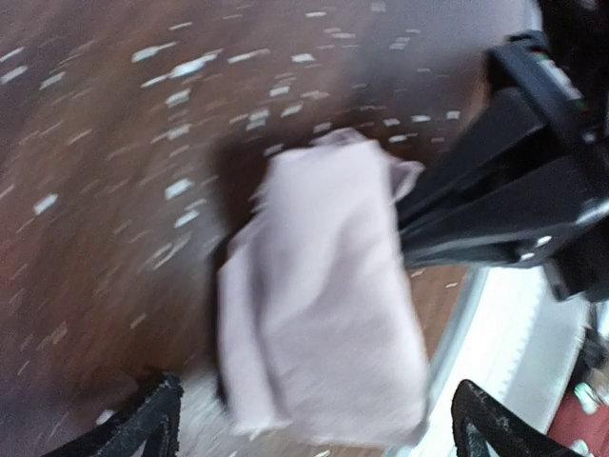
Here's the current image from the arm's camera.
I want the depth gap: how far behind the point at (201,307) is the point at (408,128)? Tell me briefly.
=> I'd say 0.044 m.
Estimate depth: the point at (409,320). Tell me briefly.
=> Looks like 0.091 m.
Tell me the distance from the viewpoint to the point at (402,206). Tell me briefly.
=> 0.102 m from the camera.
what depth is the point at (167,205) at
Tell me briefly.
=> 0.091 m from the camera.
